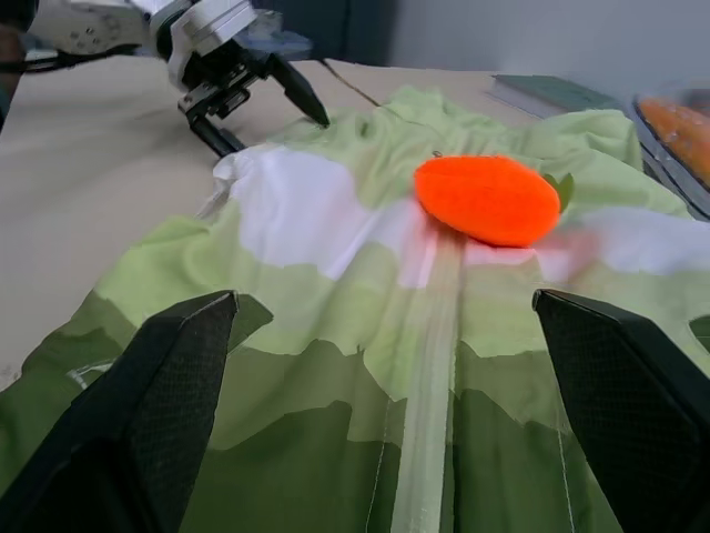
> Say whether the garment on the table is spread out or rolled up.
The garment is spread out across the table.
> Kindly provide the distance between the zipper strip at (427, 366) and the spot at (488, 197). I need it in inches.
4.6 inches
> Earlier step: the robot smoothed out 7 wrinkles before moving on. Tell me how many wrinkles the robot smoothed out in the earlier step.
The robot smoothed out 7 wrinkles.
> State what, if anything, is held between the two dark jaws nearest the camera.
Nothing is held between them; the jaws are wide apart.
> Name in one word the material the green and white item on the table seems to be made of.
Fabric
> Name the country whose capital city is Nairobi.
Kenya
